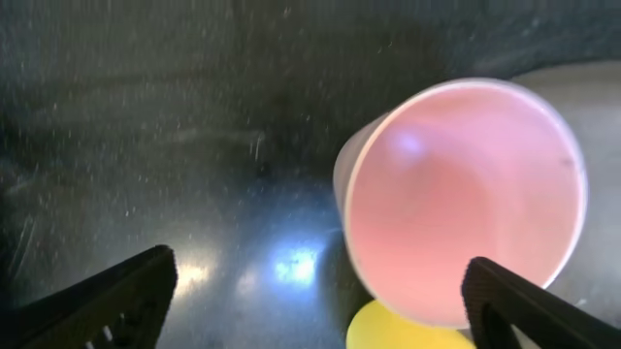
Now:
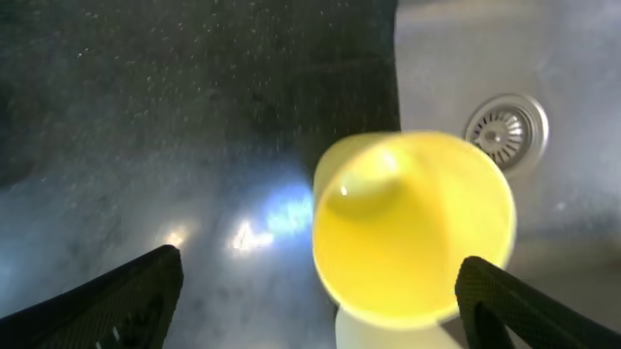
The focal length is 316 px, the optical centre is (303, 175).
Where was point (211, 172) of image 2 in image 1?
[242, 323]
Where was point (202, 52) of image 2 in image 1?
[242, 211]
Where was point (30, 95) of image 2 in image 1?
[73, 251]
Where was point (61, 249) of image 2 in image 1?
out of view
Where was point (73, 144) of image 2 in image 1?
hidden
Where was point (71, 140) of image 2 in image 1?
hidden
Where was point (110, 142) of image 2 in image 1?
hidden
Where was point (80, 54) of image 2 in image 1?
[125, 213]
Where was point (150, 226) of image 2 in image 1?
out of view
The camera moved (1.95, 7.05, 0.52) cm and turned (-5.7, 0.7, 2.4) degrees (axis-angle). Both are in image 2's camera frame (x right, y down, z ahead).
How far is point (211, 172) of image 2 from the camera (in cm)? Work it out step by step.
Same point in image 1: (242, 323)
Lens distortion: small
Without the rotation = (242, 323) rotated by (5.7, -0.7, -2.4) degrees = (246, 289)
Parallax in y = 289 − 172 = 117 px
Pixels from centre = 289 − 175 = 114 px
Depth = (focal length × move down − pixels from centre × move ahead) ÷ parallax = (316 × 7.05 − 114 × 0.52) ÷ 117 = (2227.8 − 59.28) ÷ 117 = 2168.52 ÷ 117 = 18.5 cm
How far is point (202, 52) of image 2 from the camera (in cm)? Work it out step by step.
Same point in image 1: (242, 211)
Lens distortion: small
Without the rotation = (242, 211) rotated by (5.7, -0.7, -2.4) degrees = (239, 182)
Parallax in y = 182 − 52 = 130 px
Pixels from centre = 182 − 175 = 7 px
Depth = (focal length × move down − pixels from centre × move ahead) ÷ parallax = (316 × 7.05 − 7 × 0.52) ÷ 130 = (2227.8 − 3.64) ÷ 130 = 2224.16 ÷ 130 = 17.1 cm
